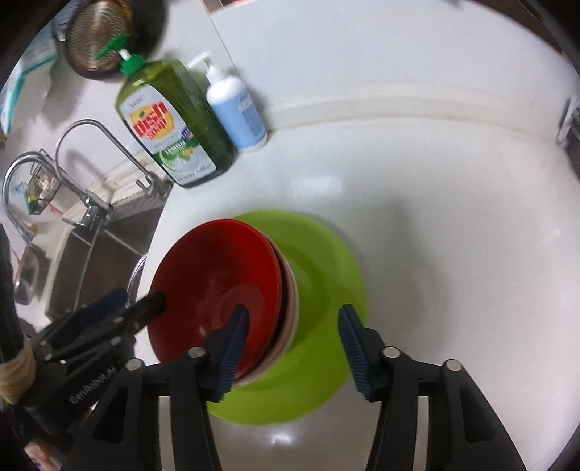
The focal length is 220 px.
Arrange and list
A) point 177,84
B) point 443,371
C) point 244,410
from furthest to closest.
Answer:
1. point 177,84
2. point 244,410
3. point 443,371

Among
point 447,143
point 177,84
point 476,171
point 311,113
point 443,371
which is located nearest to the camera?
point 443,371

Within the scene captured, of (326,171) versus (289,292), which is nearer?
(289,292)

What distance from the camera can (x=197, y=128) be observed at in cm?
26.0

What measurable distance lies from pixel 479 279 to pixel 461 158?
0.184 metres

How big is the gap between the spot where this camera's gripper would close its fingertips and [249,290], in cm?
6.5

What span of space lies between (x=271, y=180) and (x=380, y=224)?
0.161m

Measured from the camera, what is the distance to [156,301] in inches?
5.56

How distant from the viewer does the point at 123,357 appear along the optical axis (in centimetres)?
7.8

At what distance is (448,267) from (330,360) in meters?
0.148

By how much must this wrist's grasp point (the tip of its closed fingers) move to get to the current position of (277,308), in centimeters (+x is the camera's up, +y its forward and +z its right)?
(0.4, -0.8, -1.0)

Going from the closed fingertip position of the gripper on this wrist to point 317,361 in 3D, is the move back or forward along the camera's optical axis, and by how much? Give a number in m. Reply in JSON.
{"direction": "forward", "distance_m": 0.039}

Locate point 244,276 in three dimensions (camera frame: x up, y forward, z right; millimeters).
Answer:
(-23, 185, -41)

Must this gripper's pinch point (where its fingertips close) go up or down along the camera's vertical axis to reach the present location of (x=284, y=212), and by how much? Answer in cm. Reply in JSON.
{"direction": "up", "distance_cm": 7.7}

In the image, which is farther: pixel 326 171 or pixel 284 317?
pixel 326 171

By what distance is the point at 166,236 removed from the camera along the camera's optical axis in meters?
0.319

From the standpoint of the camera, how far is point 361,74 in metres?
0.260

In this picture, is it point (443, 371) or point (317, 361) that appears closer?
point (443, 371)

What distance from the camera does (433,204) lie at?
8.71 inches

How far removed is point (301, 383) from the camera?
0.163m

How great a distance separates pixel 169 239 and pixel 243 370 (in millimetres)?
272

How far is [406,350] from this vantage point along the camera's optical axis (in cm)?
16.7

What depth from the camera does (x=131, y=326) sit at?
0.107 metres

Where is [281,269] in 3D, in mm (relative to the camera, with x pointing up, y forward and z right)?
(-12, 134, -7)

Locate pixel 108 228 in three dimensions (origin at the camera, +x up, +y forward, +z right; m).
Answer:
(0.060, 0.477, -0.527)

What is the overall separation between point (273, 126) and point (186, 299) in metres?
0.323

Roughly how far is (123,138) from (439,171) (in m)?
0.619
